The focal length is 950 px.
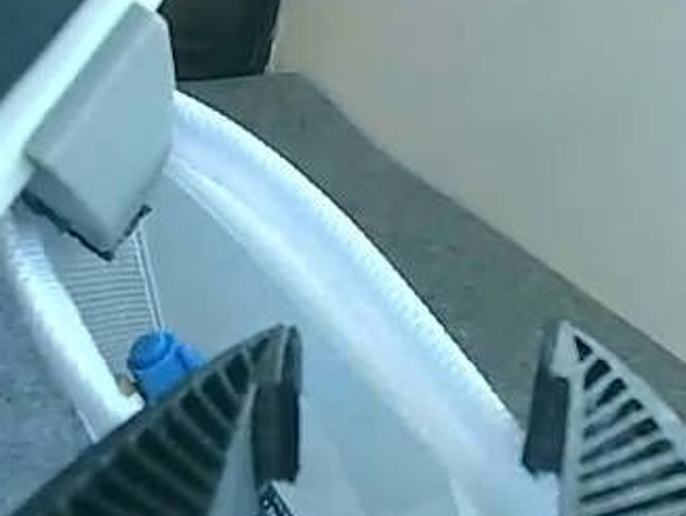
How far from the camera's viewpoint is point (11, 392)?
457mm

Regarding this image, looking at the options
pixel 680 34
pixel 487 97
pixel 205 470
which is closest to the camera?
pixel 205 470

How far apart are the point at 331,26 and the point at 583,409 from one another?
707 millimetres

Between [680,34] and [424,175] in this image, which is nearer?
[680,34]

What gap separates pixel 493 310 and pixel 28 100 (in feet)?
1.580

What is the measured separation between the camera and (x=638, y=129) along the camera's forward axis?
23.56 inches

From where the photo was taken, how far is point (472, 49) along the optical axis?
26.82 inches

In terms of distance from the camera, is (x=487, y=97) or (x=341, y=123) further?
(x=341, y=123)

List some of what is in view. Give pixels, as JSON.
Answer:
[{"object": "pouch", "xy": [306, 302]}]

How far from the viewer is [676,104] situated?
57.5 cm

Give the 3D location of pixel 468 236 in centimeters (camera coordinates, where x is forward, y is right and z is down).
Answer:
(67.6, 9.0, -1.5)

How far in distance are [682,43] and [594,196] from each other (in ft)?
0.396

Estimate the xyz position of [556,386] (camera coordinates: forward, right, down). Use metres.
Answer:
(0.118, 0.026, 0.016)

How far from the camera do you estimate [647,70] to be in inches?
23.00

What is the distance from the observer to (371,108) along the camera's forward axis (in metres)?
0.769

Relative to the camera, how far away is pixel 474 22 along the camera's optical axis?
2.210 feet

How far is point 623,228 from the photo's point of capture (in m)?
0.624

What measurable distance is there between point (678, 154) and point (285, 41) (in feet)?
1.257
